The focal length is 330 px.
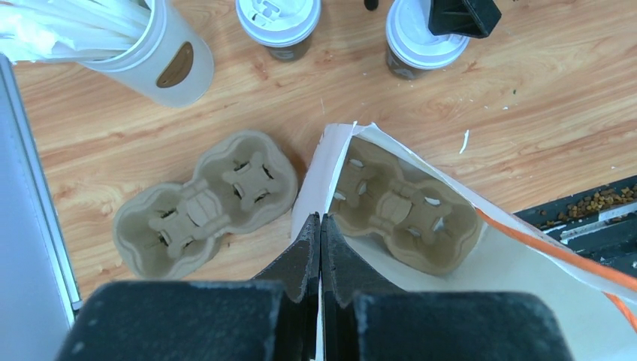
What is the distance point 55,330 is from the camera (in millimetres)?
457

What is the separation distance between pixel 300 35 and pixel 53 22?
0.206 meters

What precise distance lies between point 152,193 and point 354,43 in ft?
1.033

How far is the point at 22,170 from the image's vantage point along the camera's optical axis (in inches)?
18.45

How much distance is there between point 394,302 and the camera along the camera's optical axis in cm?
3.4

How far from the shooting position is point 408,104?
17.10 inches

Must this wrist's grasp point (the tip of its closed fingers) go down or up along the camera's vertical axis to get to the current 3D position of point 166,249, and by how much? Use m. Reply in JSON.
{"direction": "down", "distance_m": 0.063}

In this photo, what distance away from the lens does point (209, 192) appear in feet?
1.189

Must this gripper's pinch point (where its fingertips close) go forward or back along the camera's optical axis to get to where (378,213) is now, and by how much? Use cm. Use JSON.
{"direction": "forward", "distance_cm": 22.3}

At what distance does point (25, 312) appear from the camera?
1.405 feet

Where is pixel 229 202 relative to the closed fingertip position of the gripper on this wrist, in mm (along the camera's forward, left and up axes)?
(228, 109, -5)

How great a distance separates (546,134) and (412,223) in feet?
0.772

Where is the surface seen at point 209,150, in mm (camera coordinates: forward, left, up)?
(360, 127, 37)

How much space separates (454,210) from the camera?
0.364 metres

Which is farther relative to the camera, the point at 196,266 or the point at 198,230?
the point at 198,230

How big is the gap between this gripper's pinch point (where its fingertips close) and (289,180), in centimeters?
21.6

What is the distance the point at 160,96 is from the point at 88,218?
0.201 meters

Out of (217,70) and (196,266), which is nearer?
(196,266)

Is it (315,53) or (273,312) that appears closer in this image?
(273,312)

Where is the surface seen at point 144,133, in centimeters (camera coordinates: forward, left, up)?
(43.6, 24.3, 6.8)

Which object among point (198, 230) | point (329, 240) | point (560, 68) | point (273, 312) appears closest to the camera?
point (273, 312)

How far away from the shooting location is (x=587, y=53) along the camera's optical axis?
0.433 meters

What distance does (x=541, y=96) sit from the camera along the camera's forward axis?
0.433m

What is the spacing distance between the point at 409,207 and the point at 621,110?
33.5 cm

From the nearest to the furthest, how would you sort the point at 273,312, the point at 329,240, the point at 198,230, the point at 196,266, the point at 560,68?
1. the point at 273,312
2. the point at 329,240
3. the point at 196,266
4. the point at 198,230
5. the point at 560,68

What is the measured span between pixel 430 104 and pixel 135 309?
1.471 ft

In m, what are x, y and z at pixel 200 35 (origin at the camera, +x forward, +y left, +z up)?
(0.437, 0.168, 0.200)
